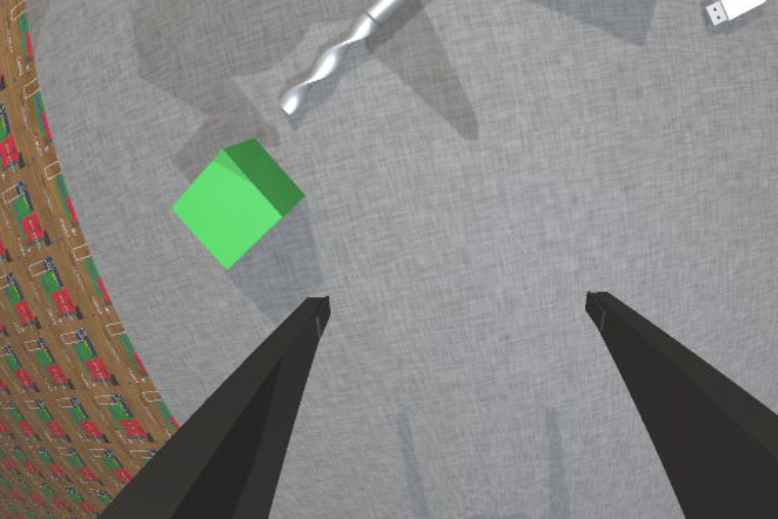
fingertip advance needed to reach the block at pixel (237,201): 6.1 cm.
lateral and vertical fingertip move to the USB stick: 17.1 cm to the right / 13.9 cm up.
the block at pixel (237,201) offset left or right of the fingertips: 10.1 cm to the left.
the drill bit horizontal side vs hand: Left.
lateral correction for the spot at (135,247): Left.
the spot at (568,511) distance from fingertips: 31.1 cm.
